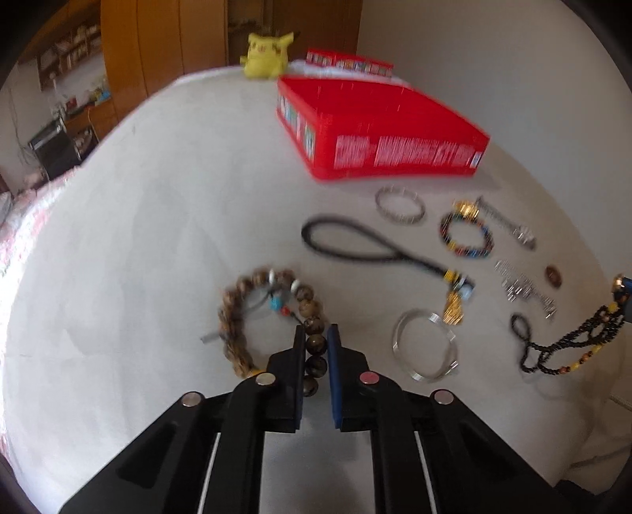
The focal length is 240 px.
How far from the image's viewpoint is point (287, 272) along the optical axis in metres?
0.154

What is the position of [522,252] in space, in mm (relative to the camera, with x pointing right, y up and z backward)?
(231, 19, -198)

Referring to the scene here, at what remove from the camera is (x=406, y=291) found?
15.9 cm

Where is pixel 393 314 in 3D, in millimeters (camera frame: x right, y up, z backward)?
(50, -29, -148)

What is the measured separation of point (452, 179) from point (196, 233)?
0.295 meters

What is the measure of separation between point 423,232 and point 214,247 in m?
0.172

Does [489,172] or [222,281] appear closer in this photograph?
[222,281]

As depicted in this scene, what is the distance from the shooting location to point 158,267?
0.154m

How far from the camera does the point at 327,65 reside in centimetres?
56.0

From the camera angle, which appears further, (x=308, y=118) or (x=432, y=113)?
(x=432, y=113)

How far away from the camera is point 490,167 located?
1.028 feet

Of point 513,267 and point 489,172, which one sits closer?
point 513,267

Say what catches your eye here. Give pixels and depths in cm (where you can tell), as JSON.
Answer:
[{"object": "sheet", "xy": [164, 165], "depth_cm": 23.7}, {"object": "brown wooden bead bracelet", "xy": [237, 316]}, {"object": "clear bangle", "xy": [399, 332]}]

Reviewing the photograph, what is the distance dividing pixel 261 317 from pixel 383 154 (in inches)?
7.51

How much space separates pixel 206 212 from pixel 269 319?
0.377 feet

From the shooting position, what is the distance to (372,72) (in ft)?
1.942

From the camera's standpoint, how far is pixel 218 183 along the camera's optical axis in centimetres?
21.4

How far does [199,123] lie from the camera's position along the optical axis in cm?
31.2
